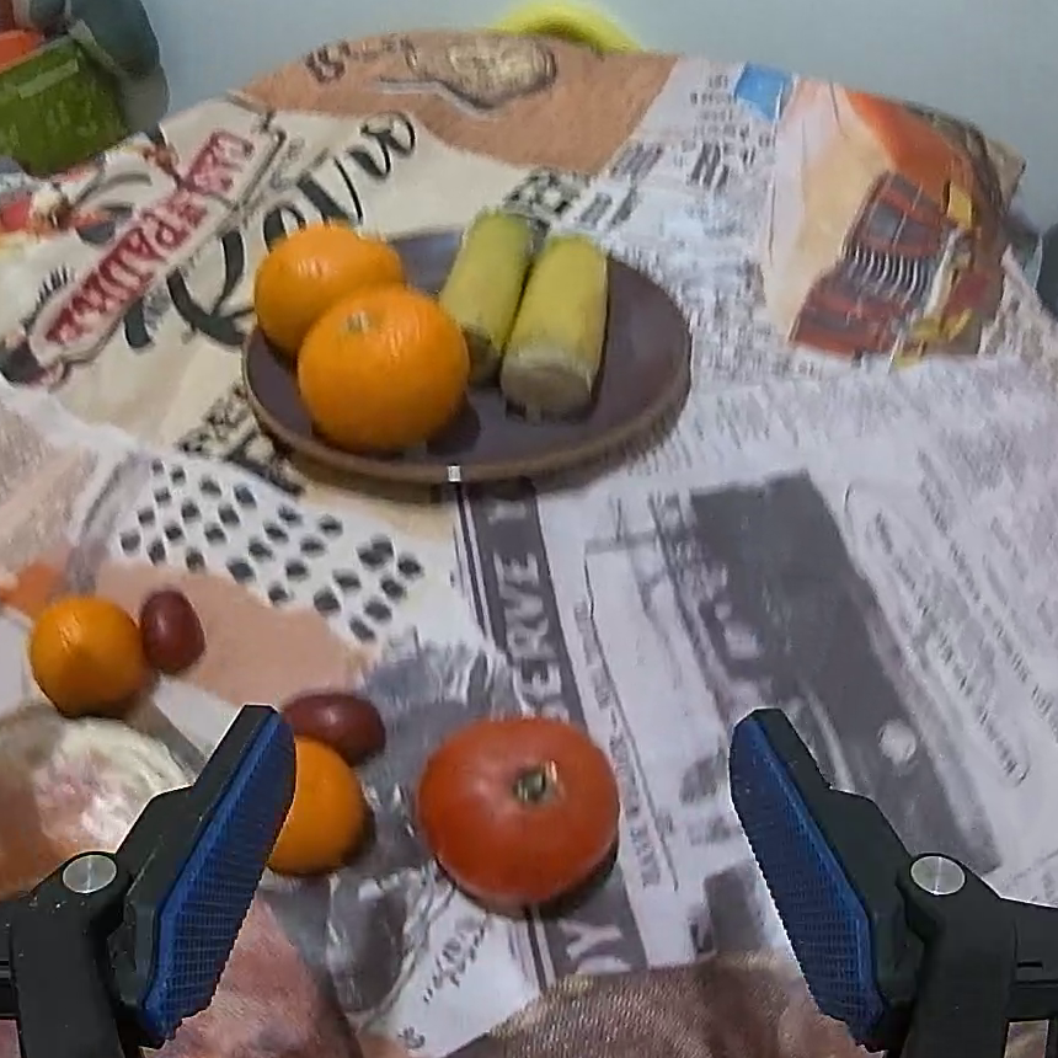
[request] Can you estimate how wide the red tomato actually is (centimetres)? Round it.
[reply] 5 centimeters
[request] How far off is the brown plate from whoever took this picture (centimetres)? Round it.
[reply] 32 centimeters
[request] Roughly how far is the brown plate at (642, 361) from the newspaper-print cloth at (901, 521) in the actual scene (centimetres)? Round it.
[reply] 13 centimeters
